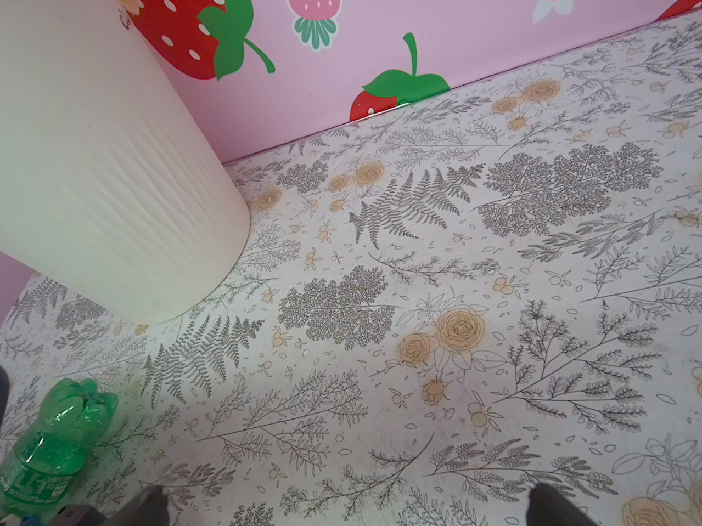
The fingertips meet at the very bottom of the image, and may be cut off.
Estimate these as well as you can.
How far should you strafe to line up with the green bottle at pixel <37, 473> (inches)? Relative to the jaws, the side-to-side position of the green bottle at pixel <37, 473> is 11.0 inches to the left.
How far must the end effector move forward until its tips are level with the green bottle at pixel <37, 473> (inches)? For the fingertips to be even with the green bottle at pixel <37, 473>, the arm must advance 6.8 inches.
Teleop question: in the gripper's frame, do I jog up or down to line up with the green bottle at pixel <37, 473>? For pointing at the green bottle at pixel <37, 473>, the required vertical shift in the gripper's frame is down.
